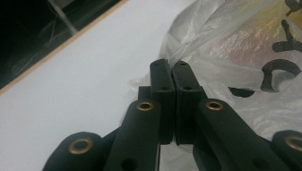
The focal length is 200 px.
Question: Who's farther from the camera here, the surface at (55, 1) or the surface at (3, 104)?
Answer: surface at (55, 1)

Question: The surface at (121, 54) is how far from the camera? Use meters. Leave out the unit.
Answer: 0.334

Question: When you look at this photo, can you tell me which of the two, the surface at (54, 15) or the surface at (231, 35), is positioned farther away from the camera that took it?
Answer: surface at (54, 15)

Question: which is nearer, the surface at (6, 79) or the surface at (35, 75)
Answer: surface at (35, 75)

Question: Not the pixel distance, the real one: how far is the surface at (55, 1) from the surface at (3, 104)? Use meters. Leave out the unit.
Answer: 1.418

